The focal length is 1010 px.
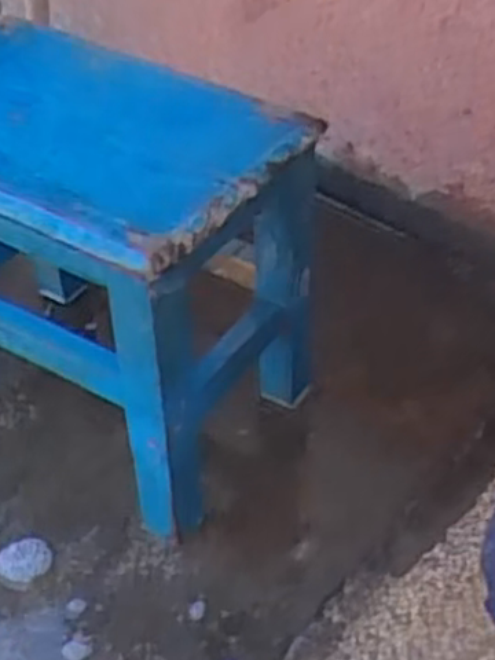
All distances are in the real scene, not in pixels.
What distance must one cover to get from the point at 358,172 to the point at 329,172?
0.107ft

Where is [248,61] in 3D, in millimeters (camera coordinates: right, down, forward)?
(0, -298, 1131)

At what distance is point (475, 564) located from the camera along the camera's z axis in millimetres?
769

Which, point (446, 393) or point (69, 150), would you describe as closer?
point (69, 150)

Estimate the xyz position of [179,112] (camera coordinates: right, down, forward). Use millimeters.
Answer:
(-48, -153, 712)

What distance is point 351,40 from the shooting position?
3.301 ft

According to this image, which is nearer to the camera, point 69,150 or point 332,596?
point 69,150

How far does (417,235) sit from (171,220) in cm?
50.8

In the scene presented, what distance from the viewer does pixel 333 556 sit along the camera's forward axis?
0.778 meters

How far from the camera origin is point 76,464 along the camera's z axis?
86.1 cm

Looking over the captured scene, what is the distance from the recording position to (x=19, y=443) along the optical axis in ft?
2.903

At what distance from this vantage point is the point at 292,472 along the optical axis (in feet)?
2.816

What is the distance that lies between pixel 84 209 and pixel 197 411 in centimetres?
18.3

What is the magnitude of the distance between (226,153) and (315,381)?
29.7 cm

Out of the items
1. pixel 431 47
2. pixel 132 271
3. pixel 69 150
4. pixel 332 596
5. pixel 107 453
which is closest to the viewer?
pixel 132 271

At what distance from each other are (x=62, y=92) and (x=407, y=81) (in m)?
0.378

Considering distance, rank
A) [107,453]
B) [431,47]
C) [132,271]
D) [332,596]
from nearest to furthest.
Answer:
[132,271], [332,596], [107,453], [431,47]

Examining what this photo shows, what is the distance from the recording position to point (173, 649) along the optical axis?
0.735m

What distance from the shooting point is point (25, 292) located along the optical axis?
1009 millimetres

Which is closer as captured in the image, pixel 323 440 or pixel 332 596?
pixel 332 596

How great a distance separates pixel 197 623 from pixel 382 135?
0.538 metres

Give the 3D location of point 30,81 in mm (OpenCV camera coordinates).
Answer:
(-166, -190, 773)

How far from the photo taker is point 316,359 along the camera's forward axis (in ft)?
2.993
